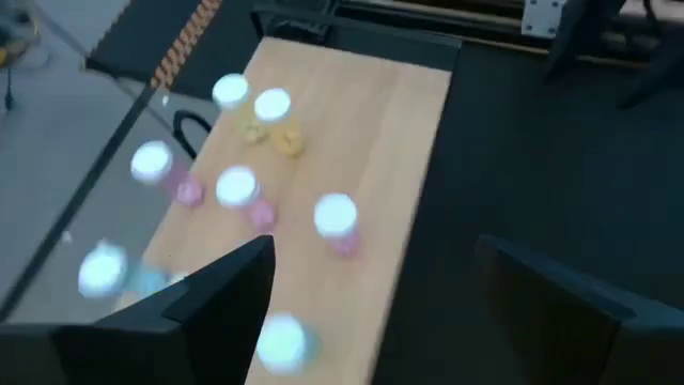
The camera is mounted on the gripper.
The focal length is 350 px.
> Tell me the distance from the viewpoint to the spot at (x=264, y=162).
A. 30.3 centimeters
B. 63.6 centimeters
A
> The spot at (x=368, y=125) is how far from the camera?
A. 31.0 centimeters
B. 16.2 centimeters
A
> From this vantage point, how far off is the spot at (x=457, y=274)?
A. 21.9 centimeters
B. 38.9 centimeters
B
> If you measured from the camera, how much farther would the spot at (x=13, y=194) be than the spot at (x=233, y=92)?
A. 539.7 centimeters
B. 199.8 centimeters
C. 121.6 centimeters
D. 328.4 centimeters
C
